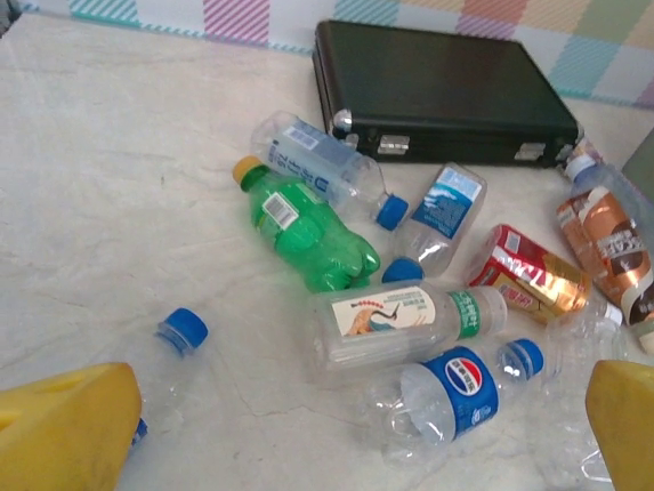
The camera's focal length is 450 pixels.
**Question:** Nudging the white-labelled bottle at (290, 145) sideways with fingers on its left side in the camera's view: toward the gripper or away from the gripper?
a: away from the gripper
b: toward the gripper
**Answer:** b

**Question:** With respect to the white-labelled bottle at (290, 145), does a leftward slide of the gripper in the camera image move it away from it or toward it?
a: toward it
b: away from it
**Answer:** a

